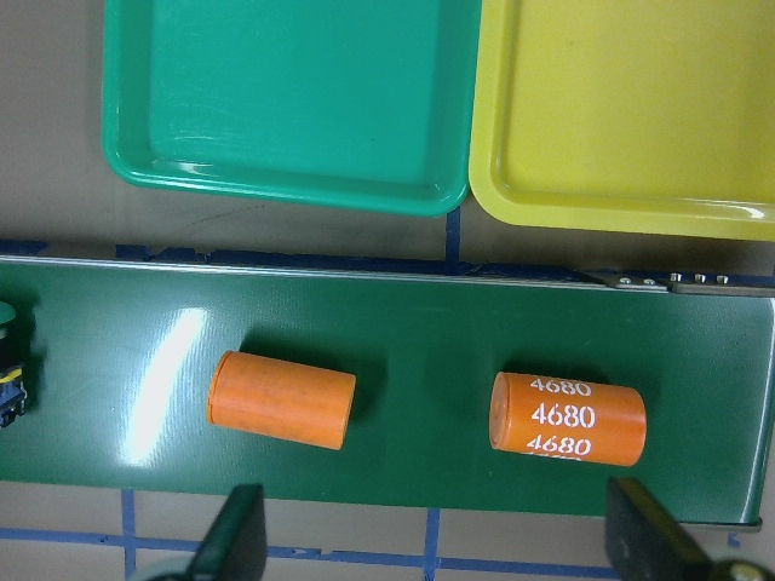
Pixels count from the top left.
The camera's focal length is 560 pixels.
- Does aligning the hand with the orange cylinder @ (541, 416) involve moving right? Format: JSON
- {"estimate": true}
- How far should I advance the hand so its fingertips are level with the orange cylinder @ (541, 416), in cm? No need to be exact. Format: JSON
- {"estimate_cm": 15}
